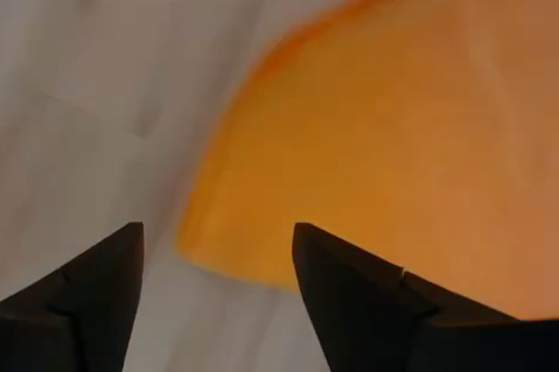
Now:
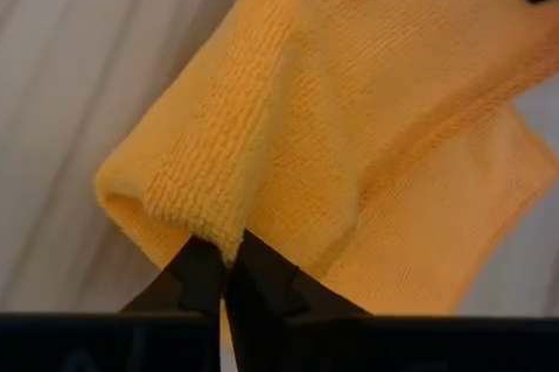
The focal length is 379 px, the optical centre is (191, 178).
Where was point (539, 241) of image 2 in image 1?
out of view
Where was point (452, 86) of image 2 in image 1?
out of view
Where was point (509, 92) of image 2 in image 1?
out of view
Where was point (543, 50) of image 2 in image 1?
out of view
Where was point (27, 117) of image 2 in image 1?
[400, 76]
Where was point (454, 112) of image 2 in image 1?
out of view
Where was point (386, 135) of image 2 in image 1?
out of view
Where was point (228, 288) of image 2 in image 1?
on the gripper
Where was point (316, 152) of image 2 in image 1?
out of view
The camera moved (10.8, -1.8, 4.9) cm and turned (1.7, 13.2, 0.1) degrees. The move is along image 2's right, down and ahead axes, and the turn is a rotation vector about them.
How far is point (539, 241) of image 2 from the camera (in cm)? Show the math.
Same point in image 1: out of view, so can't triangulate
Estimated depth ≈ 23.4 cm
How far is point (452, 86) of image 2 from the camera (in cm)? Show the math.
Same point in image 1: out of view, so can't triangulate
Estimated depth ≈ 17.4 cm
